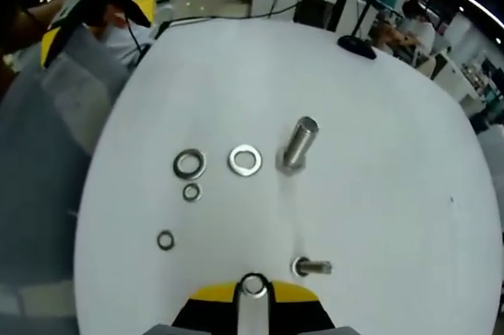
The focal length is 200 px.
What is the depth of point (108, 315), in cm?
13.7
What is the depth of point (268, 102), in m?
0.228
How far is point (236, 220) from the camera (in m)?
0.179
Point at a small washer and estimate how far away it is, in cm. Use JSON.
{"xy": [242, 171], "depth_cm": 19.4}
